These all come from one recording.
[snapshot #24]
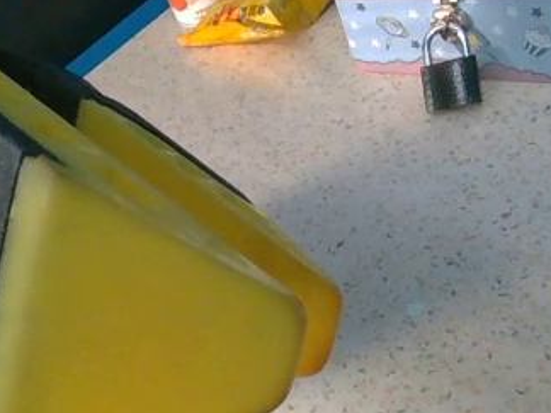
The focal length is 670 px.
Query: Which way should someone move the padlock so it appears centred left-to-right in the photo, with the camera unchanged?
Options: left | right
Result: left
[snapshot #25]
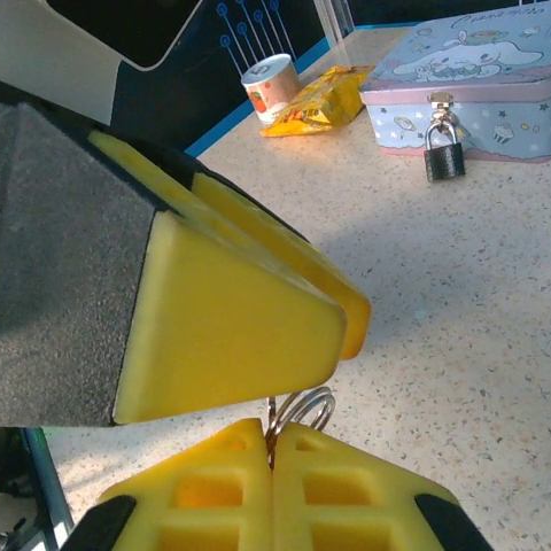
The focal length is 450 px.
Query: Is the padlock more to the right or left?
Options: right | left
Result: right
